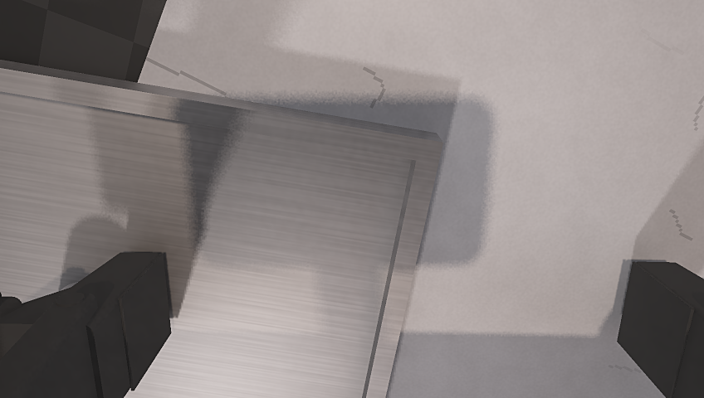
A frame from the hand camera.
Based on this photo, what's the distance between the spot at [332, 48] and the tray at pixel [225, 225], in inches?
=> 1.8 in.
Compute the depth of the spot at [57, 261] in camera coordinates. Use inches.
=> 4.8 in.
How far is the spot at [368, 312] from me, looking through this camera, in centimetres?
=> 12.3 cm.
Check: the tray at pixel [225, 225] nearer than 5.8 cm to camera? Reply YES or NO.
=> NO.
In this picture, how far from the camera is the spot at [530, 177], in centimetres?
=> 11.5 cm.
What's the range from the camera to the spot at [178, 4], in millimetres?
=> 105 mm.
